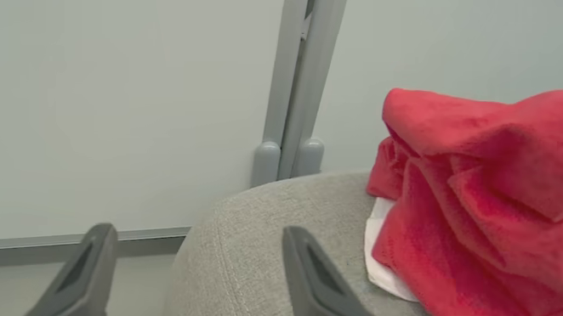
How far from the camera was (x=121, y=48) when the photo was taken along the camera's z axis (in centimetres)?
49.0

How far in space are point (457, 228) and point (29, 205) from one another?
55.4cm

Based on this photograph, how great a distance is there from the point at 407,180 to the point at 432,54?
40.9 centimetres

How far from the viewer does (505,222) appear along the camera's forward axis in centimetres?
20.5

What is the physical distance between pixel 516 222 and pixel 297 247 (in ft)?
0.465

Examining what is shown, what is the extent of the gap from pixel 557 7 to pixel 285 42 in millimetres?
372

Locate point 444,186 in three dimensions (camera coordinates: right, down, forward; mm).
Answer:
(83, 16, 242)

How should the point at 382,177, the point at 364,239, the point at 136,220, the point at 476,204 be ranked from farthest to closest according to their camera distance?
the point at 136,220
the point at 382,177
the point at 364,239
the point at 476,204

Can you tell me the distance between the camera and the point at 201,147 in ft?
1.956

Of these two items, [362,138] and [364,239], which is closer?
[364,239]

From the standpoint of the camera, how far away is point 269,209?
324 millimetres

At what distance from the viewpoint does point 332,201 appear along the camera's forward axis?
32.8 centimetres

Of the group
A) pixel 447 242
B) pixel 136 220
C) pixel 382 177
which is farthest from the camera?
pixel 136 220

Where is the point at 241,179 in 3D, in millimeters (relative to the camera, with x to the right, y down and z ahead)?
(-60, 34, 648)

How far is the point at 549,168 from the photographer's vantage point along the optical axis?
0.632ft

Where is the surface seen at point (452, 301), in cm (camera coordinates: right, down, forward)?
(8.5, 7.3, 22.8)

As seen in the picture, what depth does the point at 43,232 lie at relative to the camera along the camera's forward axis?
1.898 ft

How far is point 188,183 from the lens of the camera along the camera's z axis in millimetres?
621

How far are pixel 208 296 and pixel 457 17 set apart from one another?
514mm

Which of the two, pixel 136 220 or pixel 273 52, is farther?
pixel 136 220

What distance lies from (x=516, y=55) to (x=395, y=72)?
178 mm

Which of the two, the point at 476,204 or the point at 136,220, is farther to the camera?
the point at 136,220

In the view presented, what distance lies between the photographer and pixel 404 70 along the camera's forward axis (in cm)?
63.7
